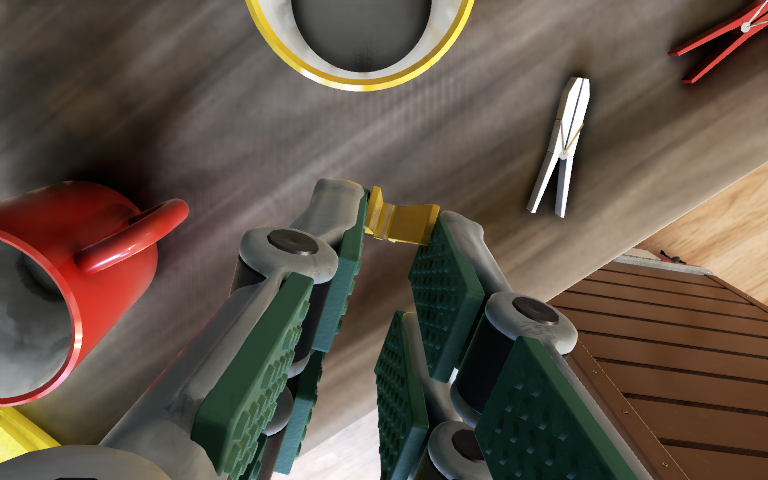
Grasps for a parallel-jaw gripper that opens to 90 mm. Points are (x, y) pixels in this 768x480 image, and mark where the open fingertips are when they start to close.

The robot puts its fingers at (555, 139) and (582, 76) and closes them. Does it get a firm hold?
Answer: No

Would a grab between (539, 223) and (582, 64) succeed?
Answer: Yes

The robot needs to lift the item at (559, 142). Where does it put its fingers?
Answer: [[527, 141], [589, 152]]

